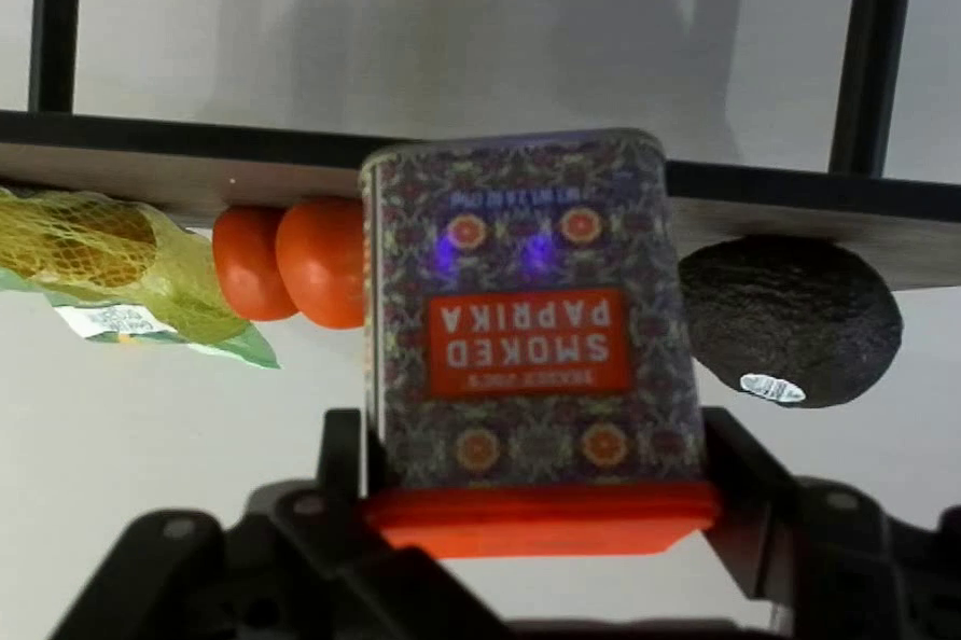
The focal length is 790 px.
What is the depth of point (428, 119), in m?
0.65
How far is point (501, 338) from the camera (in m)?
0.15
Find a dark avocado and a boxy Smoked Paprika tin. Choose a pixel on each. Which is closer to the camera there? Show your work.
Dark avocado: at (793, 315), depth ≈ 29.6 cm
Boxy Smoked Paprika tin: at (534, 408), depth ≈ 14.1 cm
Compare the depths: 14.1 < 29.6
Closer to the camera: boxy Smoked Paprika tin
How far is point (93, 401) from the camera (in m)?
0.73
